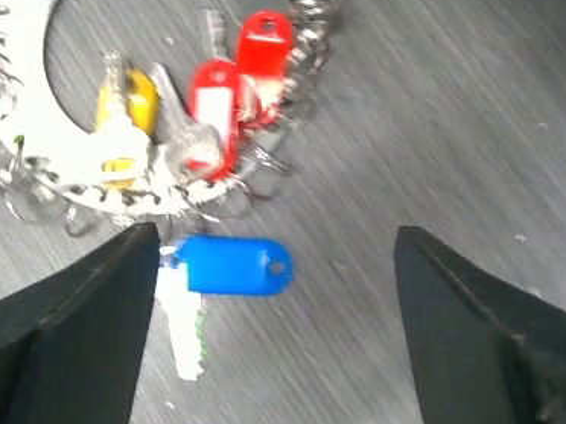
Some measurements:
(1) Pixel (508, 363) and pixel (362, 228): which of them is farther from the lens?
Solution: Pixel (362, 228).
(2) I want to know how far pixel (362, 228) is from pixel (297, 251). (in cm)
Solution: About 2.8 centimeters.
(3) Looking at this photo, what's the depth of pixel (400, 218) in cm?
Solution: About 24.0 centimeters.
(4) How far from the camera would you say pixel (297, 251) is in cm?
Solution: About 24.1 centimeters.
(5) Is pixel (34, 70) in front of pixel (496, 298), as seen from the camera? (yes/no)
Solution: No.
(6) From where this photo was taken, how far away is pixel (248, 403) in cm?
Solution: About 24.0 centimeters.
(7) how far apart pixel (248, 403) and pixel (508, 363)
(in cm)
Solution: About 17.1 centimeters.
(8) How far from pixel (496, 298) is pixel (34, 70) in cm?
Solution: About 21.9 centimeters.
